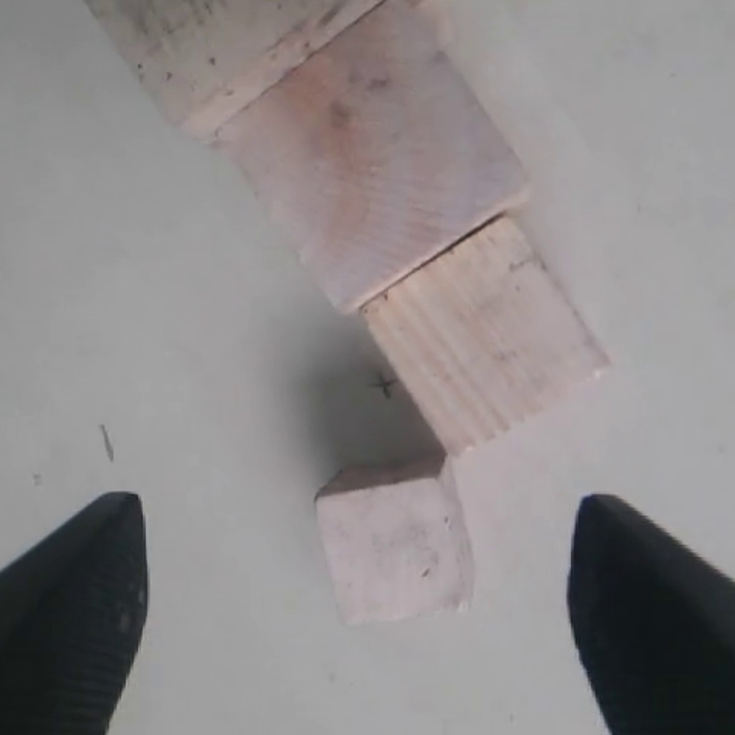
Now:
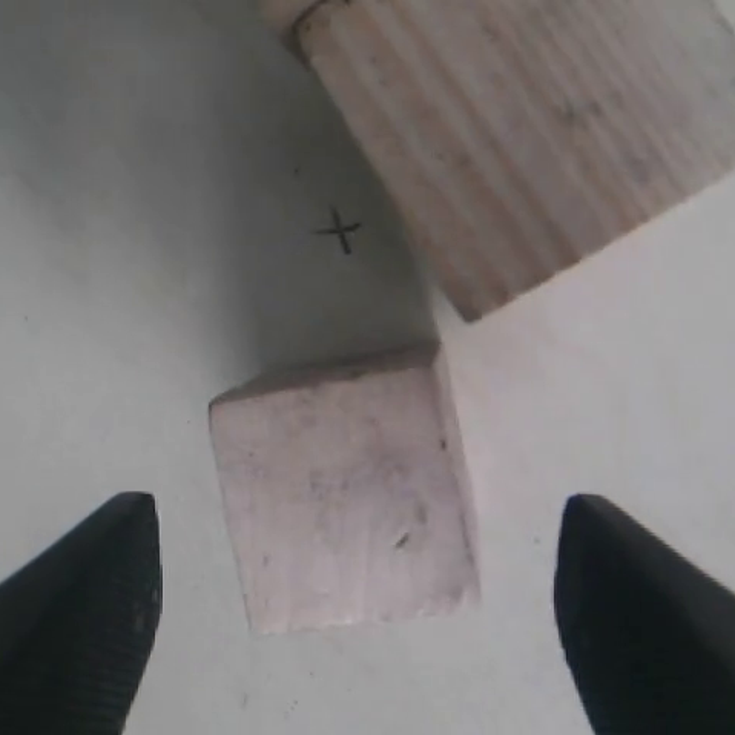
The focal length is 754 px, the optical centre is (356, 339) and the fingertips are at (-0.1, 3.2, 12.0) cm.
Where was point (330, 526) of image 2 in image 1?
[384, 565]
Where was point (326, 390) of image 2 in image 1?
[379, 490]
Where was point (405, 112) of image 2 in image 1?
[418, 353]
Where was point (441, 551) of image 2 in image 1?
[447, 579]
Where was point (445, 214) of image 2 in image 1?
[440, 403]
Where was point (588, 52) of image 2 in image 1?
[509, 327]
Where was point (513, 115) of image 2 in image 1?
[472, 356]
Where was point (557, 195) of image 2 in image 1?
[497, 396]
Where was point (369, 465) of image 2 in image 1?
[404, 532]
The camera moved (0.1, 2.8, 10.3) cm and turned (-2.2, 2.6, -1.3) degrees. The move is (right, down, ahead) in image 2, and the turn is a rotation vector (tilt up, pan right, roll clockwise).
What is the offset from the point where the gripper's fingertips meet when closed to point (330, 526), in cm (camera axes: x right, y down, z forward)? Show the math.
Same point in image 1: (384, 565)
Lens distortion: small
With the camera's turn undone = (384, 565) rotated by (2.2, -2.6, 1.3) degrees = (345, 534)
Disparity in x = 345 − 330 = 15 px
Pixels from centre = 345 − 356 = -11 px
Depth = (focal length × move right − pixels from centre × move ahead) ÷ disparity = (754 × 0.1 − (-11) × 10.3) ÷ 15 = (75.4 − (-113.3)) ÷ 15 = 188.7 ÷ 15 = 12.6 cm
Right of the camera = (x − centre x) × depth ÷ focal length = (330 − 356) × 12.6 ÷ 754 = -0.4 cm
Down from the camera = (y − centre y) × depth ÷ focal length = (526 − 339) × 12.6 ÷ 754 = 3.1 cm
Offset = (right, down, depth) − fingertips = (-0.4, 3.1, 12.6) − (-0.1, 3.2, 12.0) = (-0.3, -0.1, 0.6) cm
Is that point where the fingertips would close? yes
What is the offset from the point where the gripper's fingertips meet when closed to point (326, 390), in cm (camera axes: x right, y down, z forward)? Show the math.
Same point in image 1: (379, 490)
Lens distortion: small
With the camera's turn undone = (379, 490) rotated by (2.2, -2.6, 1.3) degrees = (342, 460)
Disparity in y = 460 − 390 = 70 px
Pixels from centre = 460 − 339 = 121 px
Depth = (focal length × move down − pixels from centre × move ahead) ÷ disparity = (754 × 2.8 − 121 × 10.3) ÷ 70 = (2111.2 − 1246.3) ÷ 70 = 864.9 ÷ 70 = 12.4 cm
Right of the camera = (x − centre x) × depth ÷ focal length = (326 − 356) × 12.4 ÷ 754 = -0.5 cm
Down from the camera = (y − centre y) × depth ÷ focal length = (390 − 339) × 12.4 ÷ 754 = 0.8 cm
Offset = (right, down, depth) − fingertips = (-0.5, 0.8, 12.4) − (-0.1, 3.2, 12.0) = (-0.4, -2.4, 0.4) cm
Is that point where the fingertips would close? no
